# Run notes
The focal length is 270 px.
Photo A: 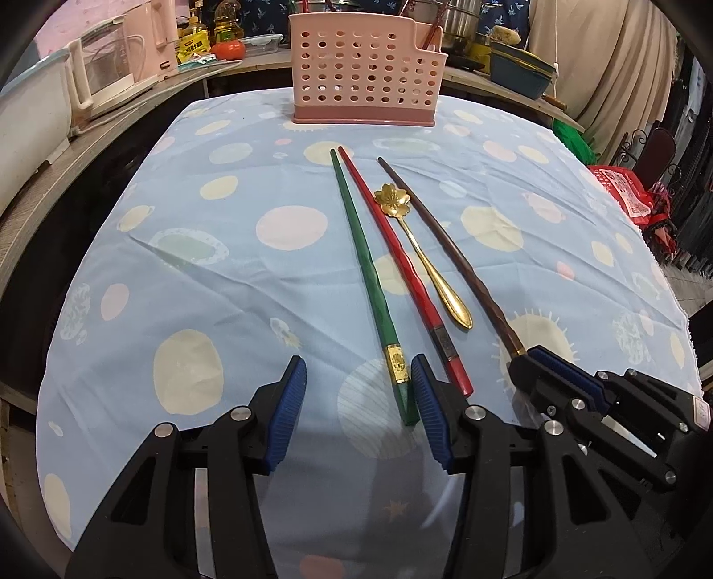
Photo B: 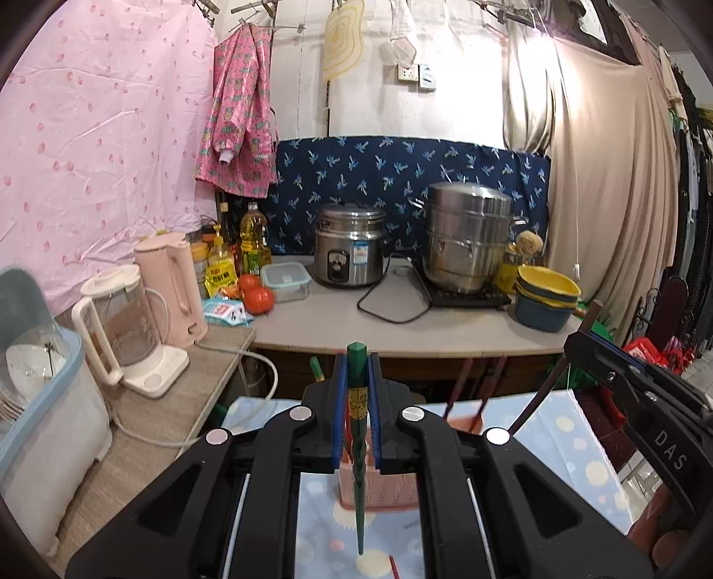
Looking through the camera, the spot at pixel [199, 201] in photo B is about 0.88 m away.
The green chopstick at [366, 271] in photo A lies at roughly 0.16 m from the camera.
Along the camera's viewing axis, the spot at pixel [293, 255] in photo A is 0.17 m out.
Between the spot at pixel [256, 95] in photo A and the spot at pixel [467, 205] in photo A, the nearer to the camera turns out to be the spot at pixel [467, 205] in photo A.
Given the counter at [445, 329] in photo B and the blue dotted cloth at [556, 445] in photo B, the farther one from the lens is the counter.
